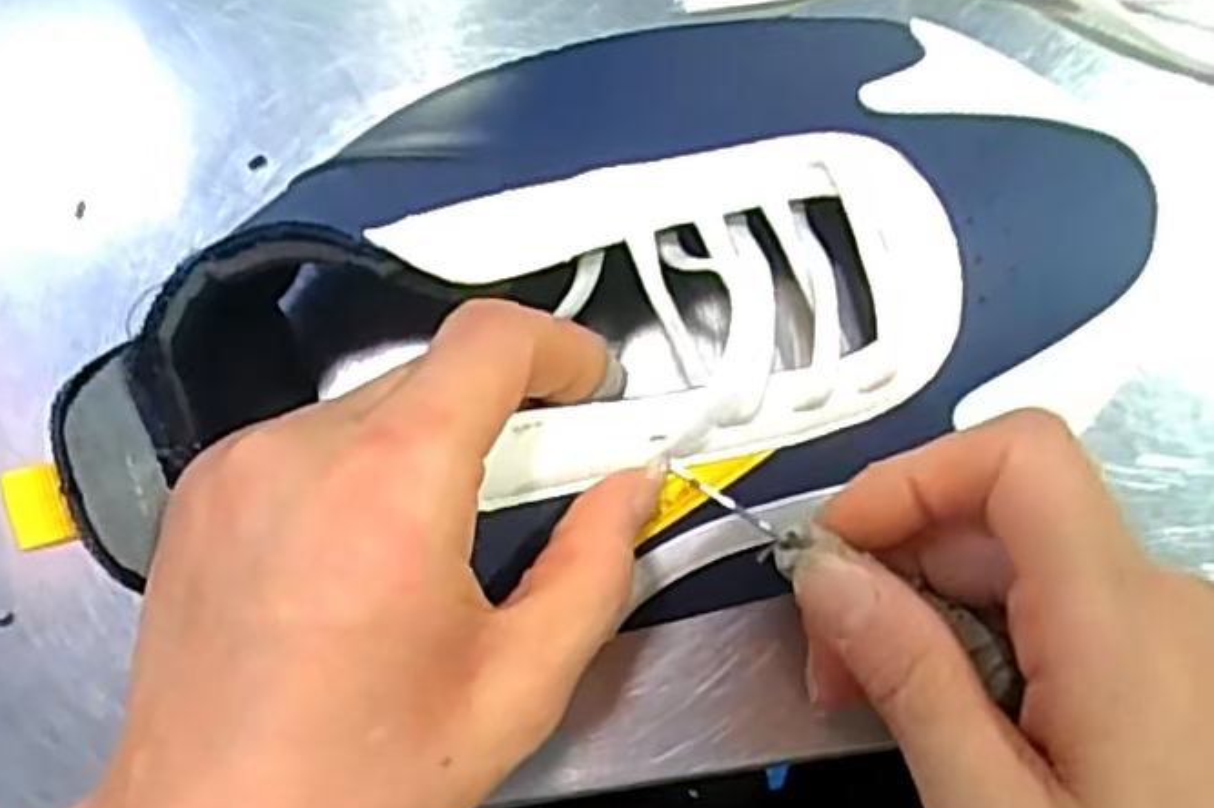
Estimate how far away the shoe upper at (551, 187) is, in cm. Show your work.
Endpoints: (7, 505), (1153, 171)
True size ≈ 27.9 cm
Size in the image = √((1153 - 7)² + (505 - 171)²) = 1194 px
Focal length ≈ 1130 px
Distance = focal length × true size / size in the image = 1130 × 27.9 / 1194 = 26.4 cm
